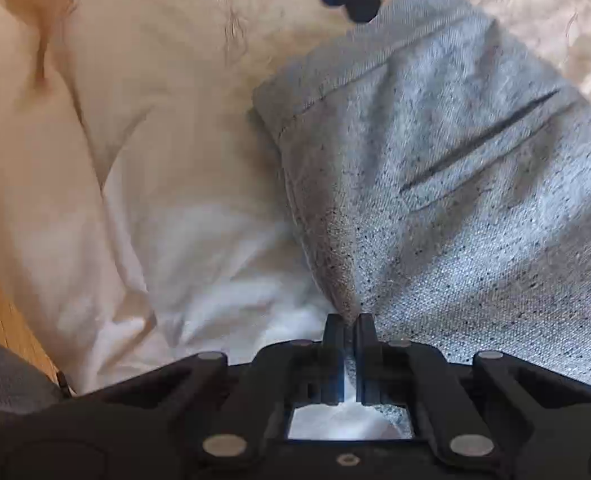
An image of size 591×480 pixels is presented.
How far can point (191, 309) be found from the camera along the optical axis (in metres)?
0.196

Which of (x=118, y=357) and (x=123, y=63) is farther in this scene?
(x=123, y=63)

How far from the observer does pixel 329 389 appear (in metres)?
0.099

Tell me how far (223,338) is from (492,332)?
0.120 metres

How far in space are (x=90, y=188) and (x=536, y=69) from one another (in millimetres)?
284

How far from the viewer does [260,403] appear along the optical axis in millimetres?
71

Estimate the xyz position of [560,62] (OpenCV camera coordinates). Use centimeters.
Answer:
(19.1, -13.1, 24.1)

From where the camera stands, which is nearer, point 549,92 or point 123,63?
point 549,92

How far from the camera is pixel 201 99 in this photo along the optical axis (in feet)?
0.803

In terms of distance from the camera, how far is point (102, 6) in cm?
30.3

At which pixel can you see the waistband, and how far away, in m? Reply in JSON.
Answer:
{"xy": [338, 61], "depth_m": 0.223}

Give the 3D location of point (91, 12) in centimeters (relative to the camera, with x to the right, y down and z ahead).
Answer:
(-19.0, -19.9, 30.1)

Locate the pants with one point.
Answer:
(507, 219)

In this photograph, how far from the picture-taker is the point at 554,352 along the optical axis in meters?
0.150

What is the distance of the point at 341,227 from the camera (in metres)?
0.189

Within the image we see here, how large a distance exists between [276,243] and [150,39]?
19.6cm

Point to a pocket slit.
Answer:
[479, 146]

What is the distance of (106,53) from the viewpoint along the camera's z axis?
0.277m

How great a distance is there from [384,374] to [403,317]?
2.80 inches
